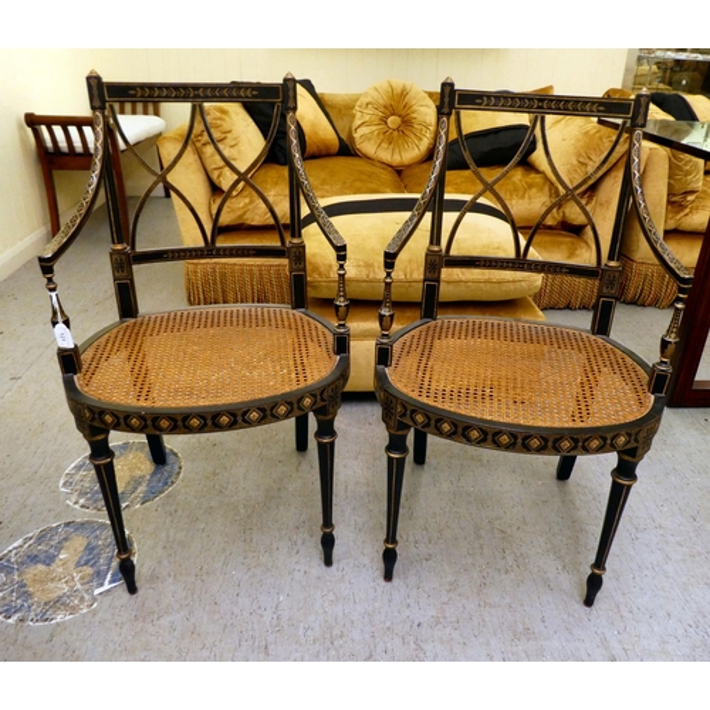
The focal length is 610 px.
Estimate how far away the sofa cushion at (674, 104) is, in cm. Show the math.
Endpoints: (655, 91), (698, 120)
Actual size ≈ 27.1 cm
Apparent size = √((698 − 655)² + (120 − 91)²) = 52 px
Distance = focal length × actual size ÷ apparent size = 610 × 27.1 ÷ 52 = 317.9 cm
